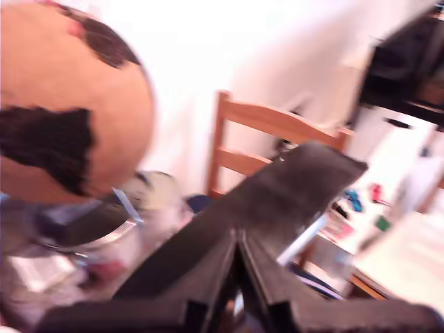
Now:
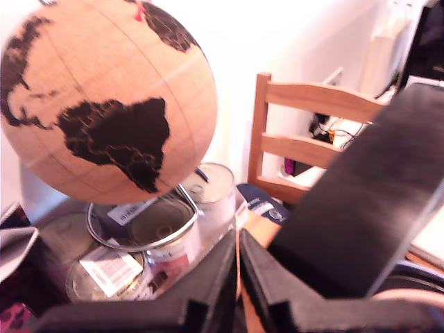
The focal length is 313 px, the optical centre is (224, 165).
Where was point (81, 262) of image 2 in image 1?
[10, 257]
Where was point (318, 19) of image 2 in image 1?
[285, 45]
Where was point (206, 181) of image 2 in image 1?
[150, 189]
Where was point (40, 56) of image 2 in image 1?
out of view
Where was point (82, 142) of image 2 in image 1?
[9, 143]
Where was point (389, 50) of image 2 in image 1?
[355, 80]
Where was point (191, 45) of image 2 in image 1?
[129, 62]
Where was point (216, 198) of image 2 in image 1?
[158, 206]
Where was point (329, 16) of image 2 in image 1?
[296, 43]
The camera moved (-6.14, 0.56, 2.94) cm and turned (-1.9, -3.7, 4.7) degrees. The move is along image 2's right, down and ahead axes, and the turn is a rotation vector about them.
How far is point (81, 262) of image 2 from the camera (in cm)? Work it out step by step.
Same point in image 1: (10, 257)
Lens distortion: small
Without the rotation = (10, 257) rotated by (1.9, 3.7, -4.7) degrees = (48, 258)
Disparity in x = 48 − 81 = -33 px
Pixels from centre = 48 − 224 = -176 px
Depth = (focal length × move right − pixels from centre × move ahead) ÷ disparity = (313 × (-6.14) − (-176) × 2.94) ÷ (-33) = (-1921.82 − (-517.44)) ÷ (-33) = -1404.38 ÷ (-33) = 42.6 cm
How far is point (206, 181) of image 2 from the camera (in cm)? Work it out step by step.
Same point in image 1: (150, 189)
Lens distortion: small
Without the rotation = (150, 189) rotated by (1.9, 3.7, -4.7) degrees = (173, 183)
Disparity in x = 173 − 206 = -33 px
Pixels from centre = 173 − 224 = -51 px
Depth = (focal length × move right − pixels from centre × move ahead) ÷ disparity = (313 × (-6.14) − (-51) × 2.94) ÷ (-33) = (-1921.82 − (-149.94)) ÷ (-33) = -1771.88 ÷ (-33) = 53.7 cm
